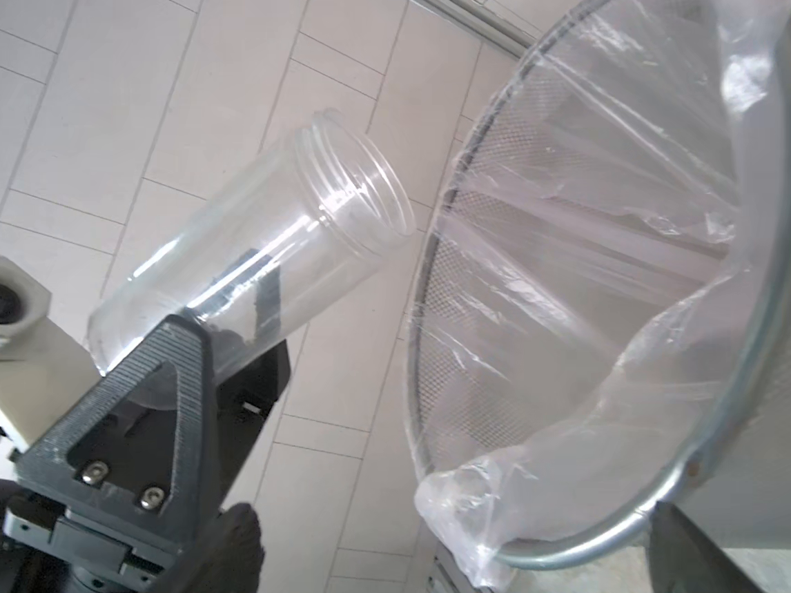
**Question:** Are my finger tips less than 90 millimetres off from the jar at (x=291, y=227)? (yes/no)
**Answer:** no

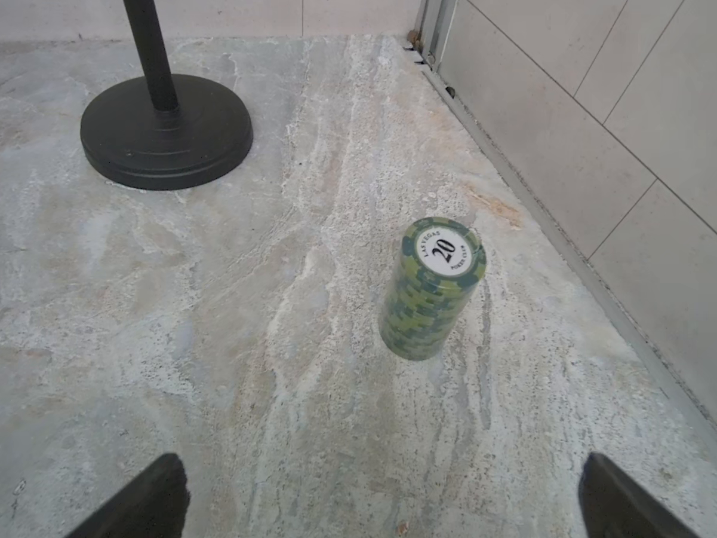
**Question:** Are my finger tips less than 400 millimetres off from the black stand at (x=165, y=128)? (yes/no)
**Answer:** yes

